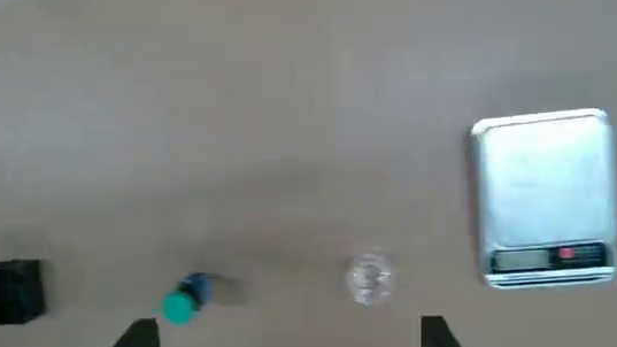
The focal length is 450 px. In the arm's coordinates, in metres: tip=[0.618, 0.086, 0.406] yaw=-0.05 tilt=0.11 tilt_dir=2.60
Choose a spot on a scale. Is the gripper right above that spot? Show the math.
Scale: pixel (545, 167)
Where the gripper would land: (344, 187)
Offset right in the picture: about 0.228 m
Offset up in the picture: about 0.025 m
Picture right, in the arm's axes = (cos(yaw), sin(yaw)) = (cos(-0.05), sin(-0.05)) = (0.999, -0.050)
Picture up, in the arm's axes = (-sin(yaw), cos(yaw)) = (0.050, 0.999)
Move = offset right * picture right + offset up * picture up = 0.228 * (0.999, -0.050) + 0.025 * (0.050, 0.999) = (0.229, 0.014) m
New position = tip + move = (0.618, 0.086) + (0.229, 0.014) = (0.847, 0.100) m
Length of the move = sqrt(0.229^2 + 0.014^2) = 0.229 m
Lined up (within 0.02 m)? 0.229 >= 0.02, so no
